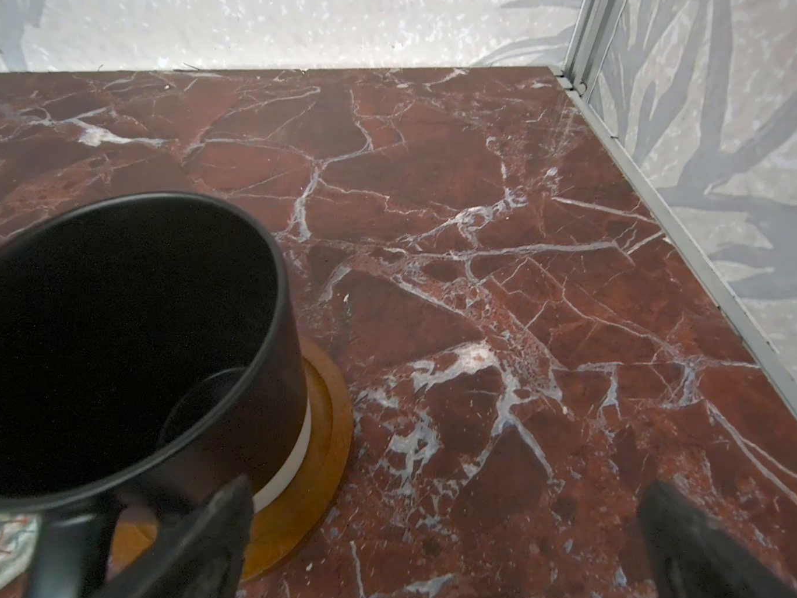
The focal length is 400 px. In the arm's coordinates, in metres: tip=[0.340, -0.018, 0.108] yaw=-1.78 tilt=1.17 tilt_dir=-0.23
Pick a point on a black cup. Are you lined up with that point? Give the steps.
Black cup: at (95, 345)
Going straight down, the gripper lands at: (421, 558)
Error right in the picture ≈ -0.120 m
Error up in the picture ≈ 0.051 m
Picture right, in the arm's axes = (cos(yaw), sin(yaw)) = (cos(-1.78), sin(-1.78)) = (-0.208, -0.978)
Picture up, in the arm's axes = (-sin(yaw), cos(yaw)) = (0.978, -0.208)
Move = error right × picture right + error up × picture up = -0.120 × (-0.208, -0.978) + 0.051 × (0.978, -0.208) = (0.075, 0.107) m
Target = tip + move = (0.340, -0.018) + (0.075, 0.107) = (0.415, 0.089) m
Distance to move = √(0.075² + 0.107²) = 0.131 m
Lined up (within 0.02 m)? 0.131 ≥ 0.02, so no
